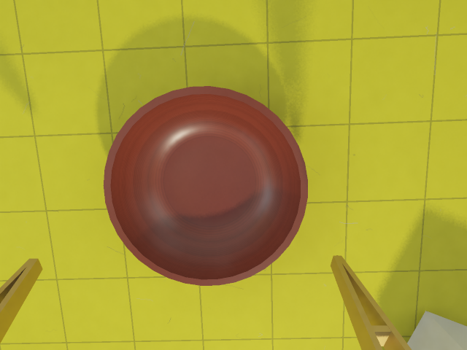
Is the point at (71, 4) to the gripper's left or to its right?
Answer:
Left.
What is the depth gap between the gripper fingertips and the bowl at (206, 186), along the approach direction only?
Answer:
4.1 centimeters.
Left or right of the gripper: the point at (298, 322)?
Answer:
Right.
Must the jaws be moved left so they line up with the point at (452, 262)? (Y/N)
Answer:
N.
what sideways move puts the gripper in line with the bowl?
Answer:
Right by 0.5 centimeters.
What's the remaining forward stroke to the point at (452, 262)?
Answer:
2.3 centimeters.
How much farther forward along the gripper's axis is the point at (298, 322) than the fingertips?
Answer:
1.4 centimeters.
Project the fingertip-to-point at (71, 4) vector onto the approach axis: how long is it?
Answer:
7.9 centimeters.
